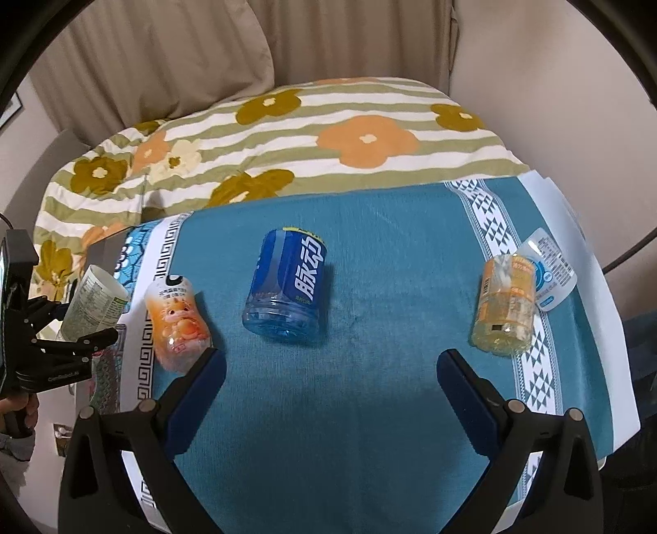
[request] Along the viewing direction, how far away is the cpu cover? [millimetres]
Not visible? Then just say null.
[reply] null
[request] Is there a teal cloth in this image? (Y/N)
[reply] Y.
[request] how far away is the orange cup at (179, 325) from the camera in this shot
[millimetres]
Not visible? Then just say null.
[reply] 191 mm.
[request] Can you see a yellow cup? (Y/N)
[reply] Y.
